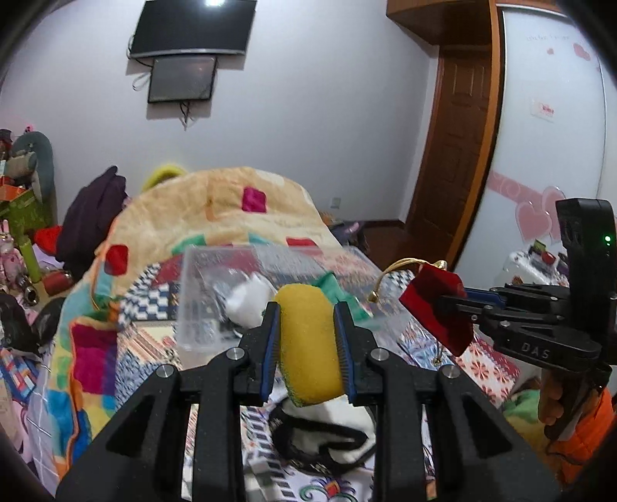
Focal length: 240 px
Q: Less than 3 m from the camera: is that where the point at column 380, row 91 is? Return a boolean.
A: True
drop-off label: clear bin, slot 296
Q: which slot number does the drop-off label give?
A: The label gives slot 296.
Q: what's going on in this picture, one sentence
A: A black gripper holds a yellow object above a bed with a clear plastic bin and patterned fabrics, while a second gripper on the right holds something red.
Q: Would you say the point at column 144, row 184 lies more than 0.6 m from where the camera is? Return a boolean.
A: True
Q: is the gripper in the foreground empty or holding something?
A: Holding something
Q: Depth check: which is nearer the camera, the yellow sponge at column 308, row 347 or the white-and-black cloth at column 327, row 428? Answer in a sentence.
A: It looks like the yellow sponge is nearer.
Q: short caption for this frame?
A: Gripper over a cluttered bed
